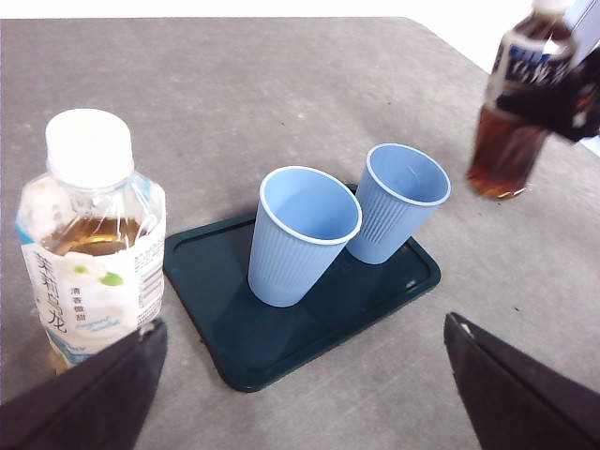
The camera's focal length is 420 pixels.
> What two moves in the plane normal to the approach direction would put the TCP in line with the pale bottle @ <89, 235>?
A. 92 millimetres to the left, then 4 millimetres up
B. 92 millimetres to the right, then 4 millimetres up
A.
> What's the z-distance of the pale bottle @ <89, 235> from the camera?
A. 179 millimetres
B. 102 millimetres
A.
